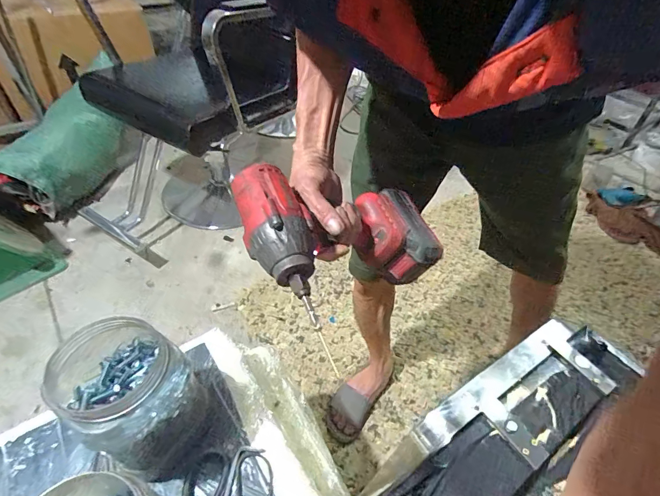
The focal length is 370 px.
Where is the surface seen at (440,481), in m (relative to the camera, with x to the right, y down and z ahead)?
(0.131, 0.277, 0.425)

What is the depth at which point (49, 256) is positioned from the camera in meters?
1.355

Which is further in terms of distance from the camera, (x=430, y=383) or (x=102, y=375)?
(x=430, y=383)

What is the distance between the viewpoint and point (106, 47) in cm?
130.5

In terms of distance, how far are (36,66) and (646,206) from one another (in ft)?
8.743

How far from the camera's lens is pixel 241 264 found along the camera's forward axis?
4.495 feet

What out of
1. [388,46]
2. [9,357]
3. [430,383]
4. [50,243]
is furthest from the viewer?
[50,243]

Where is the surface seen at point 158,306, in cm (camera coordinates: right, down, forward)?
(-55.5, 19.2, 123.8)

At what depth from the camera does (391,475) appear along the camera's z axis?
0.598 m

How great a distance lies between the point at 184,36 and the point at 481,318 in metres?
2.293

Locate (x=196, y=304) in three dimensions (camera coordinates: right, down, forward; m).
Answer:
(-0.440, 0.189, 1.257)

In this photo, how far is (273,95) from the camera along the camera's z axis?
1.312 meters

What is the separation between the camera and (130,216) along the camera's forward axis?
134.4cm

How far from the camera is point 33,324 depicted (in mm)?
1218

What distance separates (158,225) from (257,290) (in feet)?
1.747

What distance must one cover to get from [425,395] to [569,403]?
549 millimetres

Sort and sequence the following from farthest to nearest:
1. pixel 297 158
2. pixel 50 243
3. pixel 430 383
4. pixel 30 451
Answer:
1. pixel 50 243
2. pixel 430 383
3. pixel 30 451
4. pixel 297 158

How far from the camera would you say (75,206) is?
58.40 inches

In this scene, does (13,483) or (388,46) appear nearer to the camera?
(388,46)

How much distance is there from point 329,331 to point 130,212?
806 mm

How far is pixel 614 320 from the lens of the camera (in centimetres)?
119.7

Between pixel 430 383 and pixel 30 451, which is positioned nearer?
pixel 30 451

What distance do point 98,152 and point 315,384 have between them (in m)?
1.325
